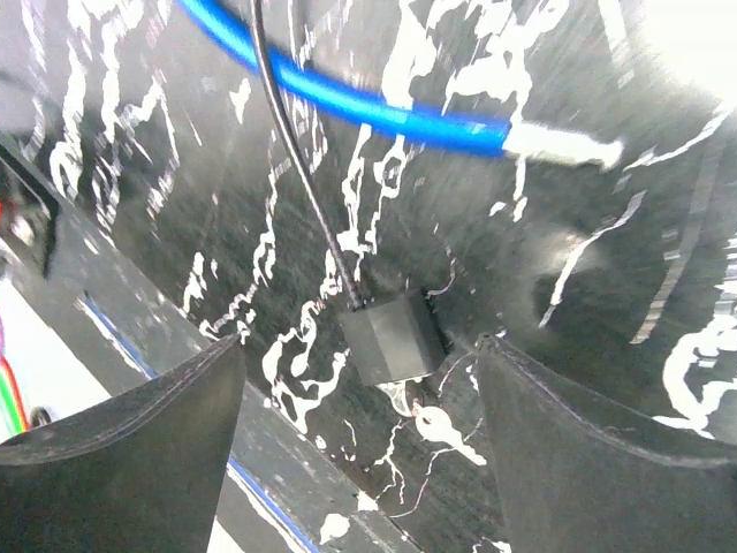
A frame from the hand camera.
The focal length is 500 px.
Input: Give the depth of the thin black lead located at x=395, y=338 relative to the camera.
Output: 0.20 m
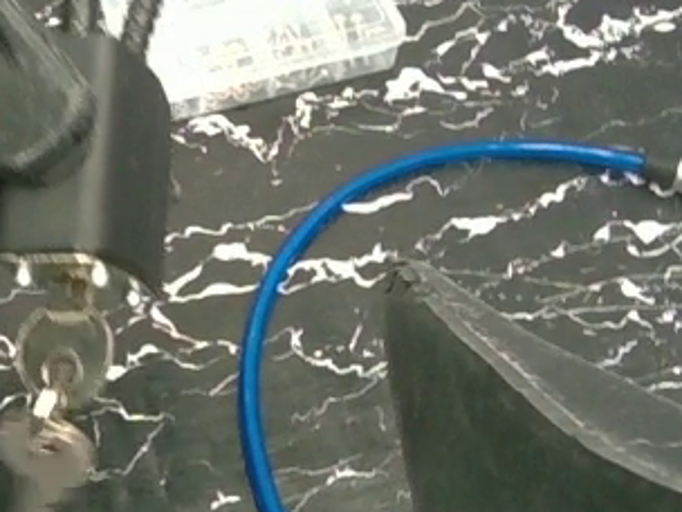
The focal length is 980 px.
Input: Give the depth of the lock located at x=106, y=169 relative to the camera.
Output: 0.12 m
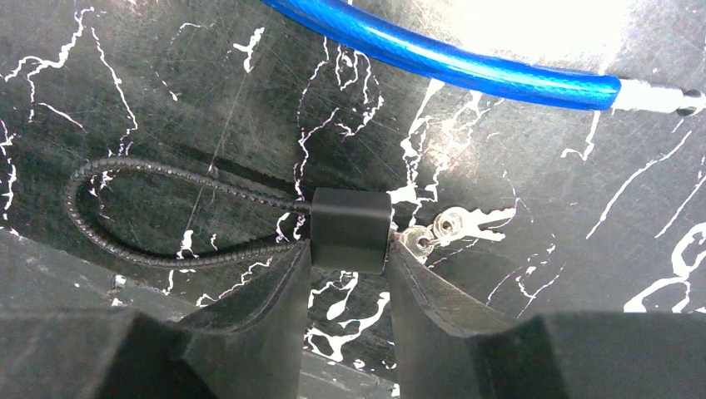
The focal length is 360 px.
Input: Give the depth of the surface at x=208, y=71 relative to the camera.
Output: 0.13 m
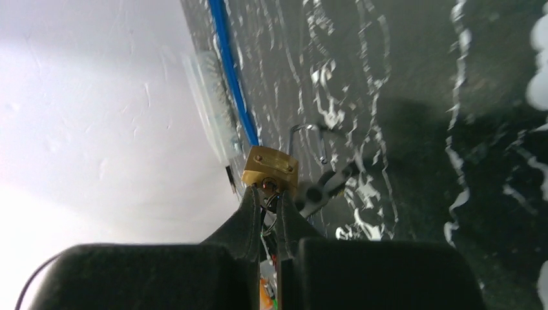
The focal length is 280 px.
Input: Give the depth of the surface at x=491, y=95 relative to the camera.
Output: 0.09 m
